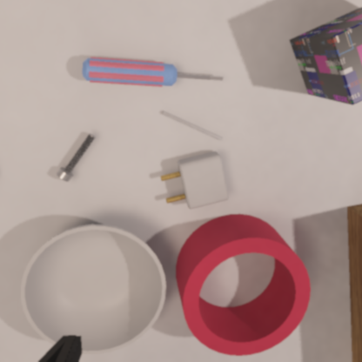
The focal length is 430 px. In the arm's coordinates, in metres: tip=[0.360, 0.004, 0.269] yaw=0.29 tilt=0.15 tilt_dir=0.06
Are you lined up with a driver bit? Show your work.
Driver bit: pixel (191, 125)
Where the gripper would land: (163, 167)
Offset right in the image ≈ 0.023 m
Offset up in the image ≈ 0.033 m
Image right, in the arm's axes = (cos(yaw), sin(yaw)) = (cos(0.29), sin(0.29)) = (0.958, 0.286)
Image up, in the arm's axes = (-sin(yaw), cos(yaw)) = (-0.286, 0.958)
Move = offset right × image right + offset up × image up = 0.023 × (0.958, 0.286) + 0.033 × (-0.286, 0.958) = (0.013, 0.038) m
Target = tip + move = (0.360, 0.004) + (0.013, 0.038) = (0.373, 0.042) m
Length of the move = √(0.013² + 0.038²) = 0.040 m
Lined up (within 0.02 m)? 0.040 ≥ 0.02, so no
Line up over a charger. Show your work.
Charger: pixel (200, 180)
Where the gripper would land: (163, 167)
Offset right in the image ≈ 0.027 m
Offset up in the image ≈ -0.007 m
Image right, in the arm's axes = (cos(yaw), sin(yaw)) = (cos(0.29), sin(0.29)) = (0.958, 0.286)
Image up, in the arm's axes = (-sin(yaw), cos(yaw)) = (-0.286, 0.958)
Move = offset right × image right + offset up × image up = 0.027 × (0.958, 0.286) + (-0.007) × (-0.286, 0.958) = (0.028, 0.001) m
Target = tip + move = (0.360, 0.004) + (0.028, 0.001) = (0.388, 0.005) m
Length of the move = √(0.028² + 0.001²) = 0.028 m
Already lined up (within 0.02 m)? 0.028 ≥ 0.02, so no
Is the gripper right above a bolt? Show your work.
Bolt: pixel (74, 160)
Where the gripper would land: (163, 167)
Offset right in the image ≈ -0.068 m
Offset up in the image ≈ 0.011 m
Image right, in the arm's axes = (cos(yaw), sin(yaw)) = (cos(0.29), sin(0.29)) = (0.958, 0.286)
Image up, in the arm's axes = (-sin(yaw), cos(yaw)) = (-0.286, 0.958)
Move = offset right × image right + offset up × image up = -0.068 × (0.958, 0.286) + 0.011 × (-0.286, 0.958) = (-0.068, -0.009) m
Target = tip + move = (0.360, 0.004) + (-0.068, -0.009) = (0.292, -0.005) m
Length of the move = √((-0.068)² + (-0.009)²) = 0.069 m
Lined up (within 0.02 m)? 0.069 ≥ 0.02, so no
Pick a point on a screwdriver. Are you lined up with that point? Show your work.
Screwdriver: pixel (135, 72)
Where the gripper would land: (163, 167)
Offset right in the image ≈ -0.019 m
Offset up in the image ≈ 0.076 m
Image right, in the arm's axes = (cos(yaw), sin(yaw)) = (cos(0.29), sin(0.29)) = (0.958, 0.286)
Image up, in the arm's axes = (-sin(yaw), cos(yaw)) = (-0.286, 0.958)
Move = offset right × image right + offset up × image up = -0.019 × (0.958, 0.286) + 0.076 × (-0.286, 0.958) = (-0.040, 0.067) m
Target = tip + move = (0.360, 0.004) + (-0.040, 0.067) = (0.320, 0.071) m
Length of the move = √((-0.040)² + 0.067²) = 0.078 m
Lined up (within 0.02 m)? 0.078 ≥ 0.02, so no
